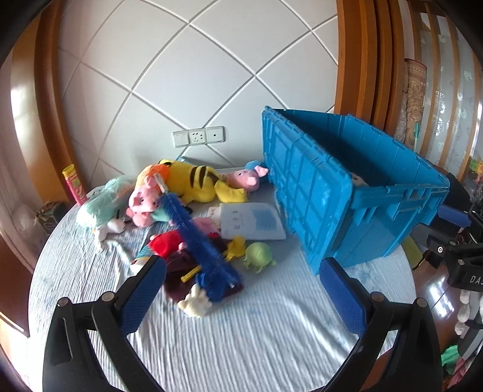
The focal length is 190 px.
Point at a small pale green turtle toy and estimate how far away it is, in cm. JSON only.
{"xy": [260, 256], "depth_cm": 44.5}
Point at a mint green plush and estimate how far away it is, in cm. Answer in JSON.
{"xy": [103, 199], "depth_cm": 49.8}
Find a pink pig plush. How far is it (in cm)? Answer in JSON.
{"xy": [246, 179], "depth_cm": 67.3}
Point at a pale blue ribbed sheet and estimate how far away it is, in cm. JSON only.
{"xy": [257, 326], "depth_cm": 34.5}
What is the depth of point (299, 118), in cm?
68.6
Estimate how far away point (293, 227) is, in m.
0.439
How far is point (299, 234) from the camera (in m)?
0.394
